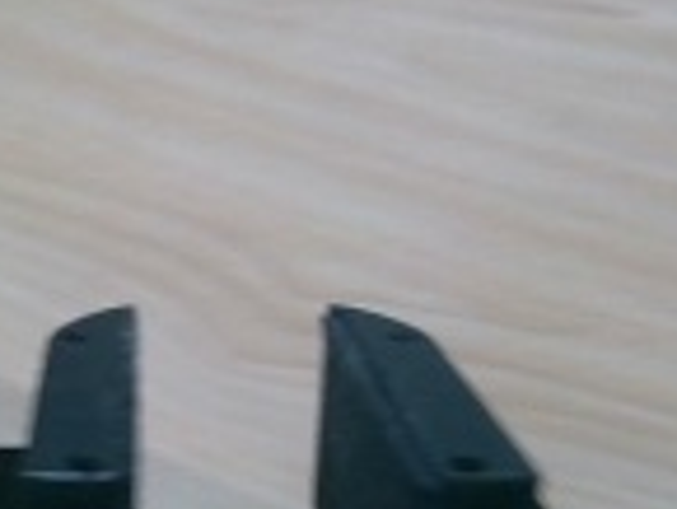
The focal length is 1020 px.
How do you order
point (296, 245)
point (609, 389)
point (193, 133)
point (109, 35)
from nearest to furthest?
point (609, 389) → point (296, 245) → point (193, 133) → point (109, 35)

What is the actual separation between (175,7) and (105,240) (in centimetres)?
12.6

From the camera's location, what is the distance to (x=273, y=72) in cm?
33.6

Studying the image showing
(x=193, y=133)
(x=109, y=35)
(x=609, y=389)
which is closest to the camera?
(x=609, y=389)

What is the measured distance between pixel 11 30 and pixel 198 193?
0.125 meters

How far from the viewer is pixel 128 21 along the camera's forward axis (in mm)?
363

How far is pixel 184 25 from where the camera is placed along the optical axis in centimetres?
35.9

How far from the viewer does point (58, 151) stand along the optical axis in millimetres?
307

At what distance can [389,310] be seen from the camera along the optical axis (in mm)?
257

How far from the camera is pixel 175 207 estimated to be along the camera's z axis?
11.29 inches

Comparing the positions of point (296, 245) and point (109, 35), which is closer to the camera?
point (296, 245)

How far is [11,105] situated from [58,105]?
0.017 m

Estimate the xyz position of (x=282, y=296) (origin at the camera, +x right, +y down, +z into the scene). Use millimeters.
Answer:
(-15, 11, 261)

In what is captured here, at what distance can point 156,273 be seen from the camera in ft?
0.875

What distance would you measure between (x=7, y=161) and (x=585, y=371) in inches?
6.99

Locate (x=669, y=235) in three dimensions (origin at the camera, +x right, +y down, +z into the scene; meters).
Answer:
(0.081, -0.004, 0.276)

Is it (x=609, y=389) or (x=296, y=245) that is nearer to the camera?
(x=609, y=389)

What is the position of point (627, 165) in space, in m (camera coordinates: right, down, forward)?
(0.076, -0.023, 0.298)

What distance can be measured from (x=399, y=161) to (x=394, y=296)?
55mm

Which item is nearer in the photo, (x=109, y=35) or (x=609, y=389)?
(x=609, y=389)

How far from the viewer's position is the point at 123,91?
0.330 metres

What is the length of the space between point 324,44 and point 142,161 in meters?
0.080

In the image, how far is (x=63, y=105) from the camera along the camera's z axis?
325mm
